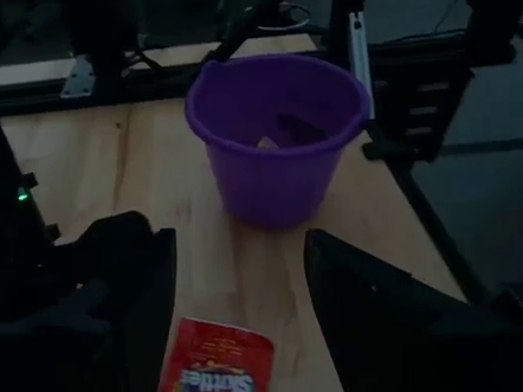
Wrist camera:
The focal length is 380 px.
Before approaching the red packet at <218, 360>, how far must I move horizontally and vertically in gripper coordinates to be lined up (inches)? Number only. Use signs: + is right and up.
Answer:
(-0.2, -7.2)
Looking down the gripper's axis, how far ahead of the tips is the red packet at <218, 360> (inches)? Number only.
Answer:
5.6
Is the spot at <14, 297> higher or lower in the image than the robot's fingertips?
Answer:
lower
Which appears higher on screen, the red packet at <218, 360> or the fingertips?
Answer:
the fingertips
